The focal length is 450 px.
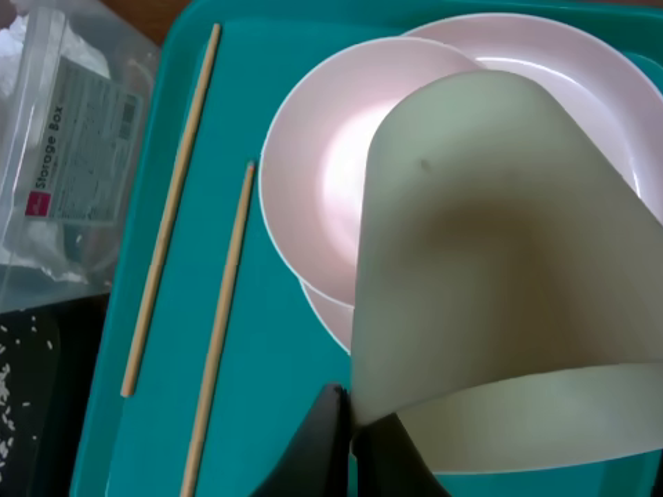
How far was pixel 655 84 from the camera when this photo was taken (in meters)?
0.208

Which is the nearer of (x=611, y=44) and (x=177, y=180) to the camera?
(x=611, y=44)

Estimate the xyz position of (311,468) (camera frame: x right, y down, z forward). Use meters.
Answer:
(-0.003, 0.030, 0.061)

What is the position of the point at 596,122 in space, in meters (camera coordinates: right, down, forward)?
(0.125, -0.060, 0.204)

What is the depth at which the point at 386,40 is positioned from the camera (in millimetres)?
209

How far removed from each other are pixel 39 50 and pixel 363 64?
0.494 feet

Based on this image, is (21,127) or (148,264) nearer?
(21,127)

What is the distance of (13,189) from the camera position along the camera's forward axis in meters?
0.213

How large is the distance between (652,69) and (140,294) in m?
0.314

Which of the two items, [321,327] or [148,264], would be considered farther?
[148,264]

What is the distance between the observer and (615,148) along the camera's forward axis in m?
0.202

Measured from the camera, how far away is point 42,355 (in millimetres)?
323

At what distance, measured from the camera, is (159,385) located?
0.960ft

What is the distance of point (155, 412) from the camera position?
293mm

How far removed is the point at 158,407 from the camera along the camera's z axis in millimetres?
292

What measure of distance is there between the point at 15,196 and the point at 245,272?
0.119m

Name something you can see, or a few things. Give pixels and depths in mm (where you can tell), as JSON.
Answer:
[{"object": "pale cup", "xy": [536, 276]}, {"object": "pink bowl", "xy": [326, 207], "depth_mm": 250}, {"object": "plate", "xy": [631, 124], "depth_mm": 199}]

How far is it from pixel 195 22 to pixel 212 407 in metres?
0.240
